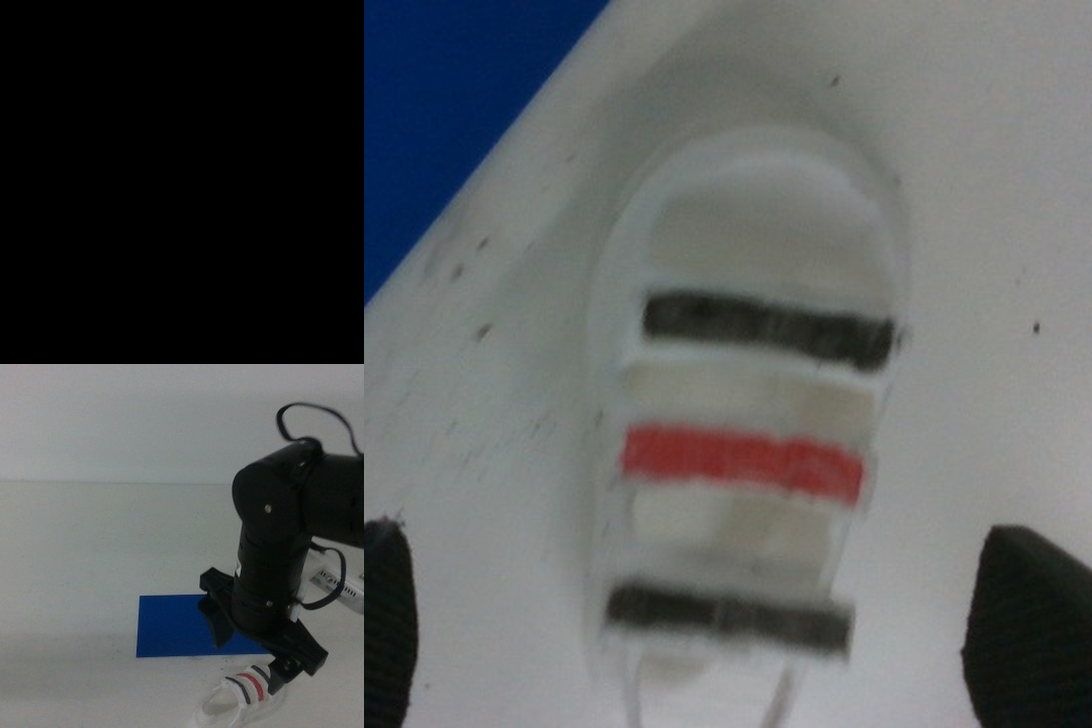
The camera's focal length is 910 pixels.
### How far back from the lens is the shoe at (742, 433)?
Close to 147 mm.

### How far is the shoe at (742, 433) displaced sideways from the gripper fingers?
I'd say 10 mm right.

